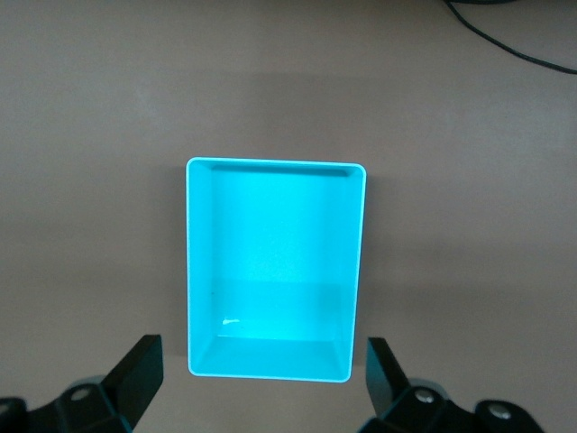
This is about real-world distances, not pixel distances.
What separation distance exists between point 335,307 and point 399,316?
4.25 inches

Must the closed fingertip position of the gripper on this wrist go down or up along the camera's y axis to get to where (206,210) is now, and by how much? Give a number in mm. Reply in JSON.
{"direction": "up", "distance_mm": 71}

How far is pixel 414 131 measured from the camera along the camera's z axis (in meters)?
0.535

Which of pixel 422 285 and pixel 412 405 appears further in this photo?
pixel 422 285

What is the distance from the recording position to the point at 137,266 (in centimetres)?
58.0

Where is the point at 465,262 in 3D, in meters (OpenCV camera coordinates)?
(0.283, 0.073, 0.562)

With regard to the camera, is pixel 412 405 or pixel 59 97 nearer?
pixel 412 405

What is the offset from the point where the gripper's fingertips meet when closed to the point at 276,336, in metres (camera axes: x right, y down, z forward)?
(-0.013, 0.139, 0.422)

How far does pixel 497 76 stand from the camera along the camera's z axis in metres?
0.520

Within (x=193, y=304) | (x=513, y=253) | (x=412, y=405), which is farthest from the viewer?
(x=513, y=253)

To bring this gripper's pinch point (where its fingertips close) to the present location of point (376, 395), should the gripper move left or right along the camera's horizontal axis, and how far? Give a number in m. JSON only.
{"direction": "right", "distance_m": 0.043}

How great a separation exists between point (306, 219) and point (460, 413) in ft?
1.498

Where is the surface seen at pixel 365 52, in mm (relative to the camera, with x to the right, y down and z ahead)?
(112, -248, 520)

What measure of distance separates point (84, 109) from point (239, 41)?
0.266m

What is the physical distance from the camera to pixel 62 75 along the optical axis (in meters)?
0.538

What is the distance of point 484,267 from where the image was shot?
0.562 metres

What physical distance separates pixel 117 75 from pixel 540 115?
0.652m

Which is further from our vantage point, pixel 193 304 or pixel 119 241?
pixel 119 241

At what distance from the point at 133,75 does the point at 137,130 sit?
0.083m

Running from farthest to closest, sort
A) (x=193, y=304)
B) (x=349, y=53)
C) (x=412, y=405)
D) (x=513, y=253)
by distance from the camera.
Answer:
(x=513, y=253) → (x=349, y=53) → (x=193, y=304) → (x=412, y=405)

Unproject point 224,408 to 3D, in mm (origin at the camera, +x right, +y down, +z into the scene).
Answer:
(-117, 335, 611)

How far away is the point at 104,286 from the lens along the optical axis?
1.924 ft

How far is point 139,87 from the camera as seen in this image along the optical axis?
537 mm

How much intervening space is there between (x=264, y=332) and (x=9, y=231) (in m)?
0.459

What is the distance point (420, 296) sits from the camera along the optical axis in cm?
57.2

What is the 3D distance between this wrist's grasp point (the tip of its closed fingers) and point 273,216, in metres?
0.399

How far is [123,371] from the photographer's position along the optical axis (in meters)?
0.120
